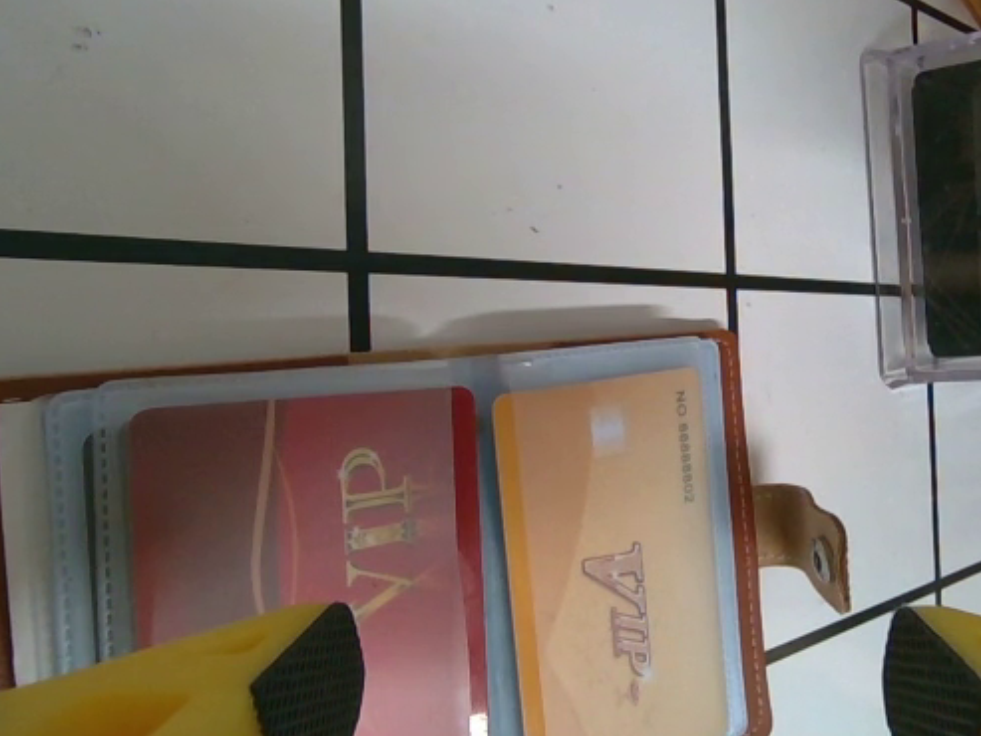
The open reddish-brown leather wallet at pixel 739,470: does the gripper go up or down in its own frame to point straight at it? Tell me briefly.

It's down in the gripper's frame.

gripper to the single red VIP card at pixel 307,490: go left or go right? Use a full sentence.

To grasp the single red VIP card at pixel 307,490, the jaws have to slide left.

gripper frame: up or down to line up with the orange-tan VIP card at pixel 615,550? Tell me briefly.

The gripper should go down.

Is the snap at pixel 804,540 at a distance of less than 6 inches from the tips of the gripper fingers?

Yep.

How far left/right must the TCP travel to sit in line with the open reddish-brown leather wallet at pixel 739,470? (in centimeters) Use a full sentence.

The left/right gap between the gripper fingers and the open reddish-brown leather wallet at pixel 739,470 measures 2.9 centimeters right.

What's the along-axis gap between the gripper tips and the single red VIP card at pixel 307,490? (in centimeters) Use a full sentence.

The along-axis distance from the fingertips to the single red VIP card at pixel 307,490 works out to 3.0 centimeters.

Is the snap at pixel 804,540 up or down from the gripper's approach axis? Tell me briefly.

Move down.

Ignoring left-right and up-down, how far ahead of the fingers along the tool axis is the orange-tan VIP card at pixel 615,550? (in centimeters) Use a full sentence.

Along the tool axis, the orange-tan VIP card at pixel 615,550 sits beyond the tool tip by 5.7 centimeters.

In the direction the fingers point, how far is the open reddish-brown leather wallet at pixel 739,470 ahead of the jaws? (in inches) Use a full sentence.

Ignoring sideways offset, the open reddish-brown leather wallet at pixel 739,470 is ahead of the fingertips along the gripper's pointing direction by 3.6 inches.

